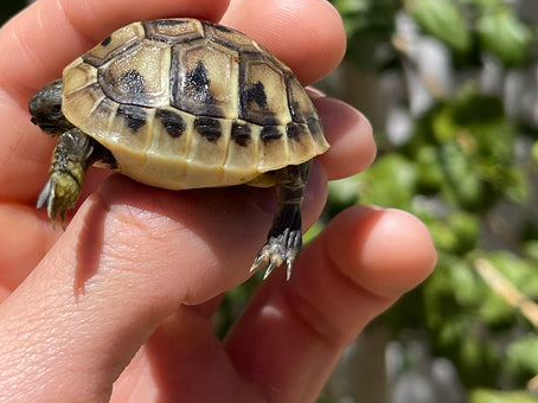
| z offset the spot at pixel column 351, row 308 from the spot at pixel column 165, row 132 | 2.7 centimeters |
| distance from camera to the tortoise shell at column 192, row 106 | 15.9 centimeters |
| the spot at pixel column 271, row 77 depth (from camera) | 16.3 centimeters |
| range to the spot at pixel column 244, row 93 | 16.1 centimeters |
